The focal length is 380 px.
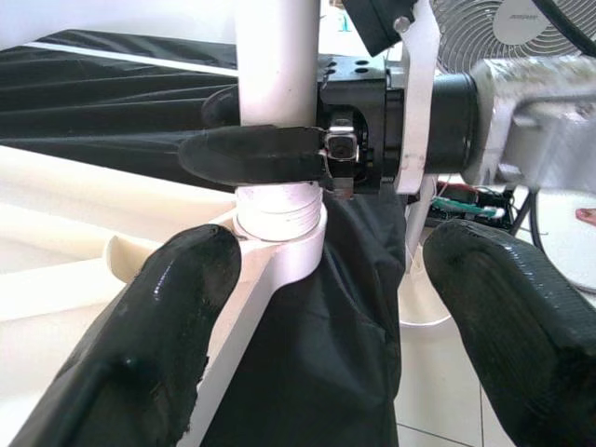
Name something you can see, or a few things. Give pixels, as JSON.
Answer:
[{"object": "fan", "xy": [521, 28]}]

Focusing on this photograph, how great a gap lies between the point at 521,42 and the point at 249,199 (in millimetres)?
434

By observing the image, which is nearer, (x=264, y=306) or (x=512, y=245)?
(x=512, y=245)

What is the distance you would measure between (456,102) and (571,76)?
39 mm

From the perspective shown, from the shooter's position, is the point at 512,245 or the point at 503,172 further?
the point at 503,172

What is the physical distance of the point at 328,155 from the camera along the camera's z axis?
167 millimetres

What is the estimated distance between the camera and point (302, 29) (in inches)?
6.24

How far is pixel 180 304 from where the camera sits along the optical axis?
0.07 metres

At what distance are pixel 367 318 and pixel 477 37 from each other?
0.42 metres

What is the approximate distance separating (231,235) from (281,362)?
154 mm

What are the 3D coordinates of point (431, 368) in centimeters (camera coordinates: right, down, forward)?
(31.8, 34.4, 87.9)

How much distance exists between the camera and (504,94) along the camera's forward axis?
0.452 ft

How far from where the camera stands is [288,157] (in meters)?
0.17

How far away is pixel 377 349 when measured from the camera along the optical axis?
0.24 m

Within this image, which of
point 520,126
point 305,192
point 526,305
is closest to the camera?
point 526,305

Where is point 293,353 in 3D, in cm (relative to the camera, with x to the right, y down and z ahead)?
(-0.3, 8.1, 23.3)

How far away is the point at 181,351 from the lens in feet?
0.22

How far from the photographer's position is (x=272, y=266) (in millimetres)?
239
